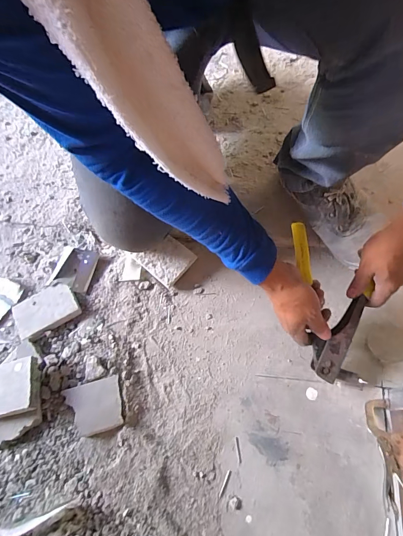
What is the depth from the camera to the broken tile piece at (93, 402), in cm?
49.3
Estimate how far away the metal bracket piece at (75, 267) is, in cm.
60.3
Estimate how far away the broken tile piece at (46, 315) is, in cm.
57.2
